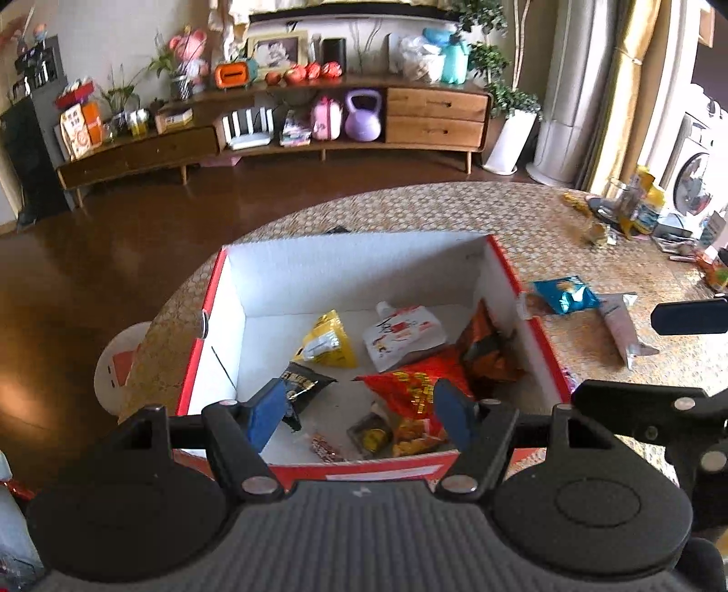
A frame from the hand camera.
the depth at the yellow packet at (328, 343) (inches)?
Its depth is about 12.9 in.

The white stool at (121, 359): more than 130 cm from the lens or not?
no

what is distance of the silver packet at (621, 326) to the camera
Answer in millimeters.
I'd estimate 343 mm.

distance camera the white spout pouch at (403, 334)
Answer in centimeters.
Depth: 30.6 cm.

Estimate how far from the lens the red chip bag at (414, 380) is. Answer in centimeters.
25.6 cm, roughly.

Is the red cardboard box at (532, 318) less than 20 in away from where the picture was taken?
yes

